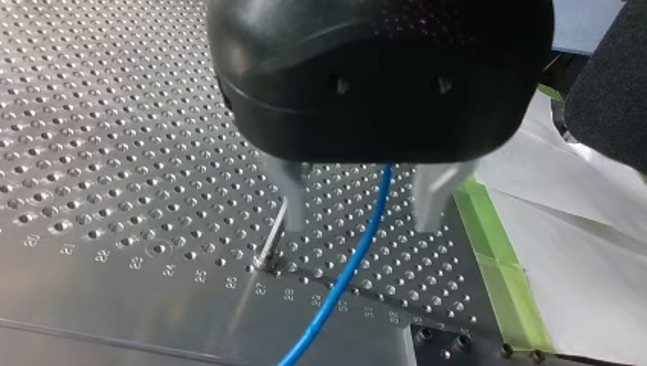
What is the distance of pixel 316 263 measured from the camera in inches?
13.63

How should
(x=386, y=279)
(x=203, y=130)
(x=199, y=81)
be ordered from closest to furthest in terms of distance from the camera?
(x=386, y=279)
(x=203, y=130)
(x=199, y=81)

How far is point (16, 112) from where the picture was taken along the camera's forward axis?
345 millimetres

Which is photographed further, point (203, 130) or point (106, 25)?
point (106, 25)

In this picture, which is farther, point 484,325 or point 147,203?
point 484,325

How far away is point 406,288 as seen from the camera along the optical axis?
361 mm

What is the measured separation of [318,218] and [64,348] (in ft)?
0.671

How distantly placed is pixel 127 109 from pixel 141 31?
0.475 feet

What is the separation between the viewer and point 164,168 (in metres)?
0.359

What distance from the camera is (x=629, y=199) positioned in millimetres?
685

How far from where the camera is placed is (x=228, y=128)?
0.426 meters

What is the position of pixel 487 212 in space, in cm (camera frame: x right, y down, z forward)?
(16.7, 1.6, 48.8)

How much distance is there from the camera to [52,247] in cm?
27.8

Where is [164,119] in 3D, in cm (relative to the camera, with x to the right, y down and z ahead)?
(-14.2, -6.7, 40.2)

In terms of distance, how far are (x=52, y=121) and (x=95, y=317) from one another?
0.577ft

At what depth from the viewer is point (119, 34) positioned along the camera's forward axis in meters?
0.476

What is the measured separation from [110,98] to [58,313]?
8.30 inches

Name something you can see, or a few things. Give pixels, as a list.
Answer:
- blue cable [344, 278]
